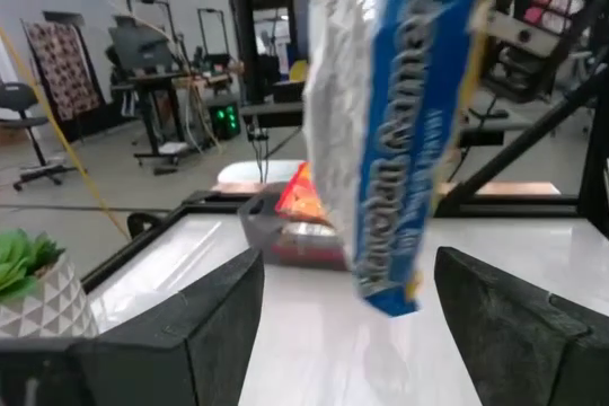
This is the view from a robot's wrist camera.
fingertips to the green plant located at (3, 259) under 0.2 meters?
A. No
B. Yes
A

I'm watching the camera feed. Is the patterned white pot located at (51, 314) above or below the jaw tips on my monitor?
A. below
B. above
A

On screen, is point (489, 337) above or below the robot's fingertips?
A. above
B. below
B

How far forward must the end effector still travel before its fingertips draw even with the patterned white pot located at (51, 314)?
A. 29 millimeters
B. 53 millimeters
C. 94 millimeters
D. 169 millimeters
D

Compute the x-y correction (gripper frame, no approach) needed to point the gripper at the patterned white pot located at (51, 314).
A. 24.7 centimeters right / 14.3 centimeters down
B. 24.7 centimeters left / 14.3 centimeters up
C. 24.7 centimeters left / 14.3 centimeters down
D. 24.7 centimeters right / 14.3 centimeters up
C

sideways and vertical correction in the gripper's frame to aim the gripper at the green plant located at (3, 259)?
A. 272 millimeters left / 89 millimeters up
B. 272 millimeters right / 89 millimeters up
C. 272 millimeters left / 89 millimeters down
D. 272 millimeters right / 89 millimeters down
C

